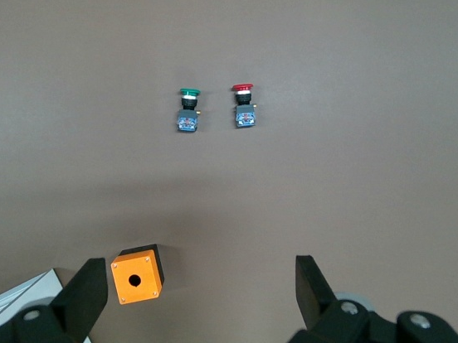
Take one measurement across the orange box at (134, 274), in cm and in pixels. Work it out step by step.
True size: about 8.4 cm
Endpoints: (114, 279), (161, 269)
Size in pixels = sqrt((161 - 114)^2 + (279 - 269)^2) = 48 px
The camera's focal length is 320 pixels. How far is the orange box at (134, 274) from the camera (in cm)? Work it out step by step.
Distance from the camera = focal length * true size / size in pixels = 320 * 8.4 / 48 = 56.0 cm
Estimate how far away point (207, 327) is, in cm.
64.4
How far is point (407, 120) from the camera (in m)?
0.615
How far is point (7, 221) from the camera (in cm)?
63.0
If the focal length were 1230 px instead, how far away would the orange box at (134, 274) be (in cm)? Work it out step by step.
Distance from the camera = focal length * true size / size in pixels = 1230 * 8.4 / 48 = 215.2 cm
